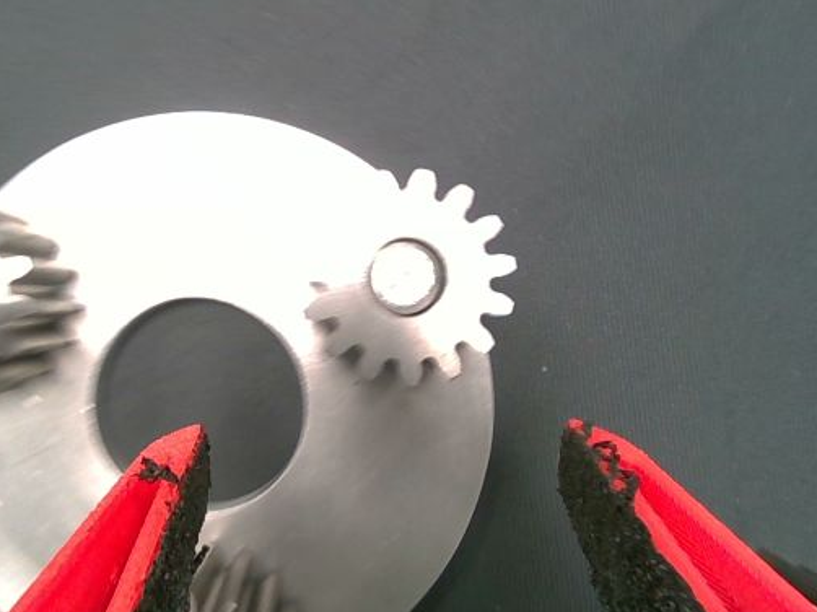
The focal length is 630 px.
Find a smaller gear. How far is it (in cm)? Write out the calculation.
Position in the image: (414, 295)
Opposite edges: (369, 377), (473, 193)
Size in the image = sqrt((473 - 369)**2 + (377 - 193)**2) = 211 px
Actual size ~ 4.7 cm
Depth = focal length * actual size / size in the image = 630 * 4.7 / 211 = 14.0 cm
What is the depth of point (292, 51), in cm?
15.6
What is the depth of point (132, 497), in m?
0.076
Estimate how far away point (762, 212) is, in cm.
15.7
